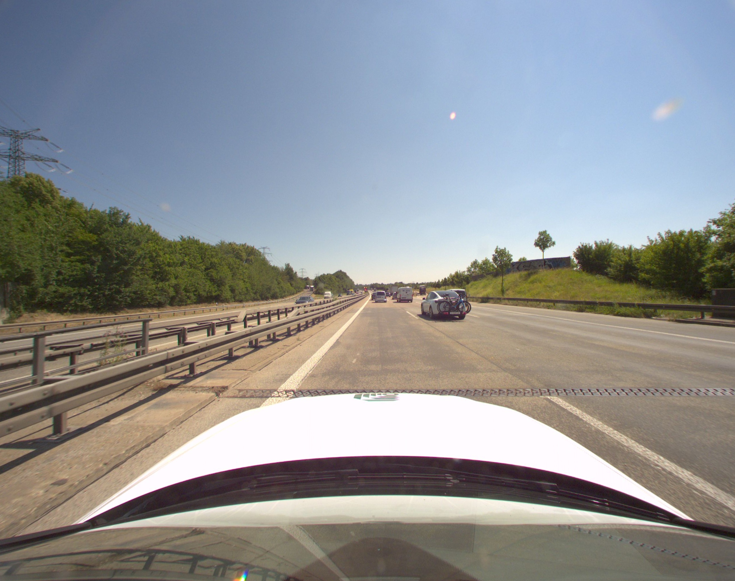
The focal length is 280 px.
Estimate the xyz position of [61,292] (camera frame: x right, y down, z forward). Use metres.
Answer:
(-27.73, 0.30, 24.53)

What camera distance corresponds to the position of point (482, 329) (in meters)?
10.7

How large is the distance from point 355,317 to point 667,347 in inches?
528

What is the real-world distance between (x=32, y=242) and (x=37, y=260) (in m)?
2.04

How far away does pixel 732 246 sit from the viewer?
14.9m

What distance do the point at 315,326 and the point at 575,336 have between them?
10.3m

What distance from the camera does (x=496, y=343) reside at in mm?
7844

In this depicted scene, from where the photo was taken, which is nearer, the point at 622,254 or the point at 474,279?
the point at 622,254

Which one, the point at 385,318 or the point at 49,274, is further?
the point at 49,274

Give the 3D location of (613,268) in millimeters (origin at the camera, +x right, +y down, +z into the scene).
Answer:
(27658, -2266, 31621)

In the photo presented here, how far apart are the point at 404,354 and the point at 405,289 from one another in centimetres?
3368

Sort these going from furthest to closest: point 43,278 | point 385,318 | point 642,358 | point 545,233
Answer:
point 545,233 → point 43,278 → point 385,318 → point 642,358

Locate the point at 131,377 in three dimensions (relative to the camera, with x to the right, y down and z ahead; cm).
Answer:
(-292, 106, 333)

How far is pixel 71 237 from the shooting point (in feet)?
100

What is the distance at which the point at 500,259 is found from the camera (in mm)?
37531

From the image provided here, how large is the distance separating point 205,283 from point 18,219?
1111 inches

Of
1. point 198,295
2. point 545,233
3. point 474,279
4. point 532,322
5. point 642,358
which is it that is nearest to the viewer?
point 642,358

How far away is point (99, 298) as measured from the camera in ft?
90.4

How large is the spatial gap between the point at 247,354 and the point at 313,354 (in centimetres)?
155

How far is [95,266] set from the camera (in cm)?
2650

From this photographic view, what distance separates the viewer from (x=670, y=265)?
2100 cm

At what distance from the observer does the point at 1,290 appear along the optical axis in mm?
20779

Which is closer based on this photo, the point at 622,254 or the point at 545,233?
the point at 622,254
